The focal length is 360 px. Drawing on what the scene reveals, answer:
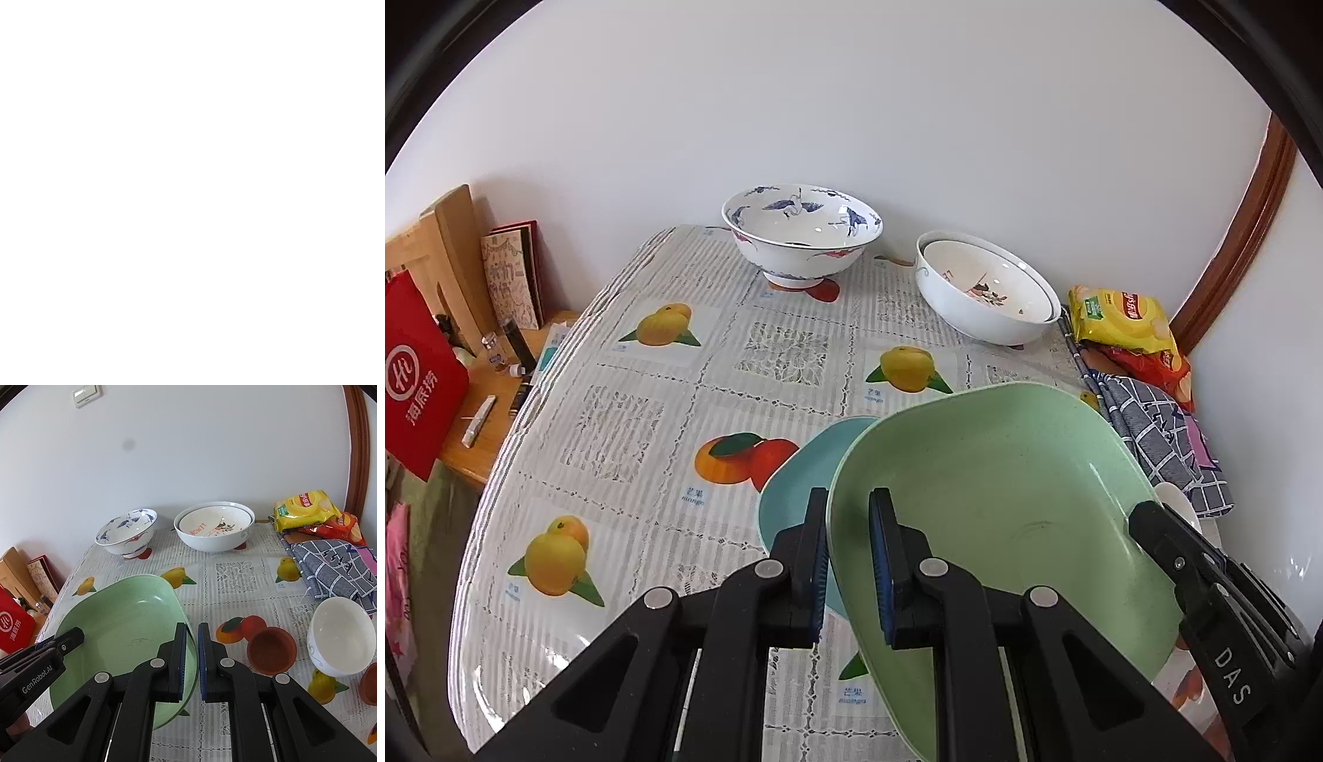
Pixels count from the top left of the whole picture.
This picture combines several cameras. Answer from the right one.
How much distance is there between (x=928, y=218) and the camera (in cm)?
45.2

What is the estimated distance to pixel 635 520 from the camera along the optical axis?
0.211 meters

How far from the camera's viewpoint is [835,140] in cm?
37.3

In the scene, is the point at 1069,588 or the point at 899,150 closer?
the point at 1069,588

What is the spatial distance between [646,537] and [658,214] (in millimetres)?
473

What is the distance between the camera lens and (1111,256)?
45.4cm

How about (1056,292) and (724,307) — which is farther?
(1056,292)

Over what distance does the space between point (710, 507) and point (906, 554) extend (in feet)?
0.612

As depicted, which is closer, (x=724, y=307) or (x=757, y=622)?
(x=757, y=622)

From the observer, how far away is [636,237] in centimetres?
46.0

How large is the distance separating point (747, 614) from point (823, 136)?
1.634ft

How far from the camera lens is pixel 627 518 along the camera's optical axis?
0.210 m

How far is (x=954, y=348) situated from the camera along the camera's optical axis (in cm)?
38.1

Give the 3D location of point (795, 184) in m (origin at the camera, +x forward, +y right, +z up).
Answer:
(0.418, -0.072, 0.305)

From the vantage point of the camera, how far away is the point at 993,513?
13.6cm

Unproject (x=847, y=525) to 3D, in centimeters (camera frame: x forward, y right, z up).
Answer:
(11.4, 0.0, -3.9)

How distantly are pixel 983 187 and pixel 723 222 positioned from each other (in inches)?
14.83
